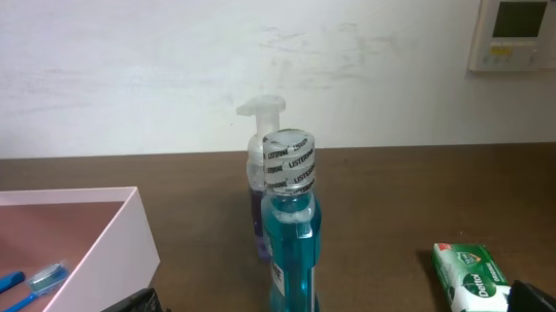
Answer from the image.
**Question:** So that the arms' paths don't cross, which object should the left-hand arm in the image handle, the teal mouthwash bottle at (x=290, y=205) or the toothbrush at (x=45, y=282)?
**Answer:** the toothbrush

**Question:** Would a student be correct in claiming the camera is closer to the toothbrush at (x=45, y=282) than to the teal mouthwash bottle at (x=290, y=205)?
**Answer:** no

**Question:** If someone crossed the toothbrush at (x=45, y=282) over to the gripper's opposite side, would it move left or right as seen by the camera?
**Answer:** right

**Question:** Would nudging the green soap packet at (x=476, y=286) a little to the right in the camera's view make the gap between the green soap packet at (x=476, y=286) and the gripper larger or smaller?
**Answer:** larger

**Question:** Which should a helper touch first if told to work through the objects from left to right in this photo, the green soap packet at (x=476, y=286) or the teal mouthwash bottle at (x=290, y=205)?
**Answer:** the teal mouthwash bottle

